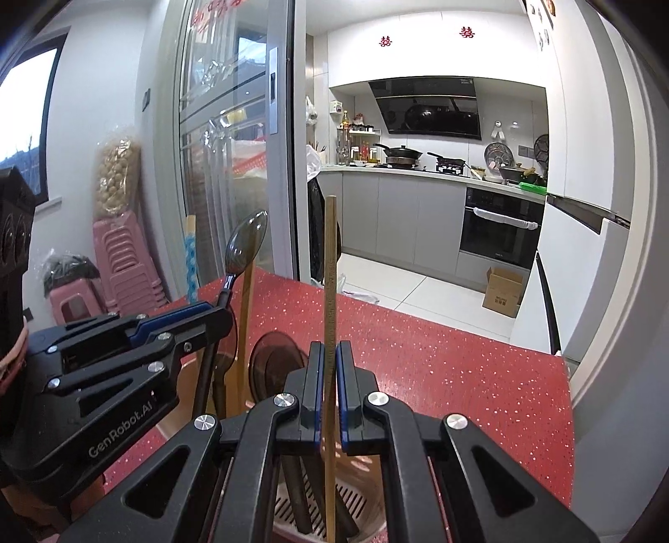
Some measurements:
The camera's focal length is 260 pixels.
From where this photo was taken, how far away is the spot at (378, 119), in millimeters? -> 2063 mm
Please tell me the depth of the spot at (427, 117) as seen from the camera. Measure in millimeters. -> 1768 mm
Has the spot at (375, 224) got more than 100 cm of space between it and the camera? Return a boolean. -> true
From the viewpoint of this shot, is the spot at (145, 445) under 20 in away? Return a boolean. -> true
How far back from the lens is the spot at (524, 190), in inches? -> 46.7 in
